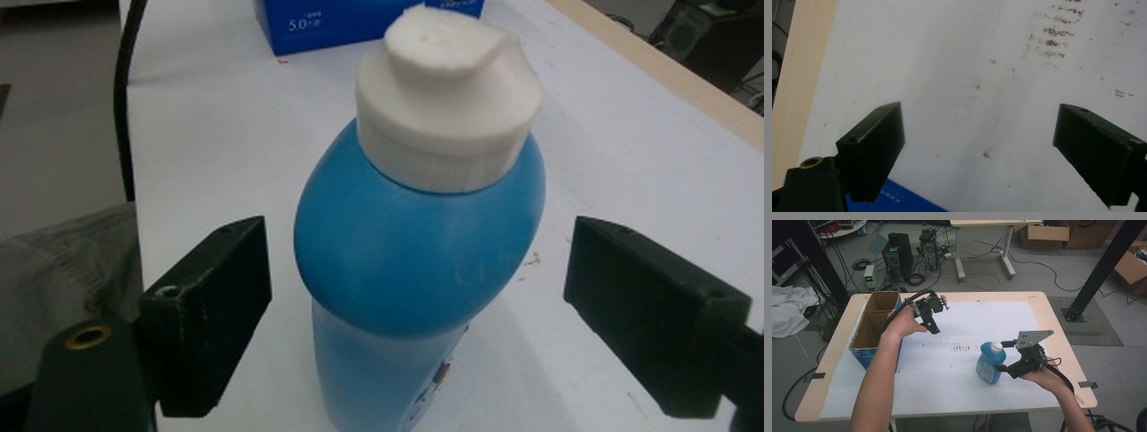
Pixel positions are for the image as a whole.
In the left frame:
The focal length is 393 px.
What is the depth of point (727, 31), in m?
1.272
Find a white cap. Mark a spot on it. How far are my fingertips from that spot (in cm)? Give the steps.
Where the fingertips would meet: pixel (412, 238), depth ≈ 11.2 cm
White cap: pixel (449, 92), depth ≈ 5.7 cm
Ahead = object depth − fingertip depth = 5.7 − 11.2 = -5.5 cm
Right of the fingertips ≈ 0.1 cm
Down from the fingertips ≈ -2.4 cm
Distance = √(ahead² + right² + down²) = √((-5.5)² + 0.1² + (-2.4)²) = 6.0 cm
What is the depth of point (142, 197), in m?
0.286
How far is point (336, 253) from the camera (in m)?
0.075
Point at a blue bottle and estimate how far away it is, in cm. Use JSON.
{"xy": [419, 244], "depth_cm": 7.0}
